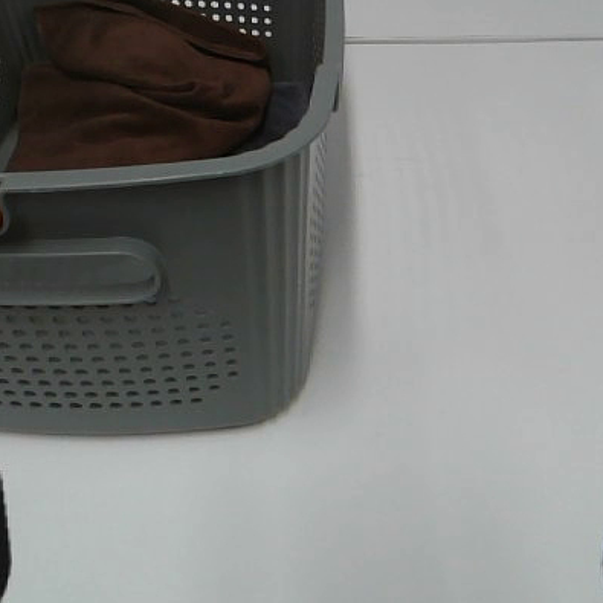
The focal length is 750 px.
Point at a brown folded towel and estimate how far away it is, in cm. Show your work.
Location: (141, 93)
Endpoints: (21, 80), (270, 70)
Size in pixels = sqrt((270 - 21)**2 + (80 - 70)**2) = 249 px
True size ~ 17.1 cm
Depth = focal length * true size / size in pixels = 750 * 17.1 / 249 = 51.5 cm
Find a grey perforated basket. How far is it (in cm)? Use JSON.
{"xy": [101, 338], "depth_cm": 31.6}
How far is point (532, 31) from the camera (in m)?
0.62
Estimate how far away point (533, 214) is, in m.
0.48
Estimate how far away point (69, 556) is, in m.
0.35
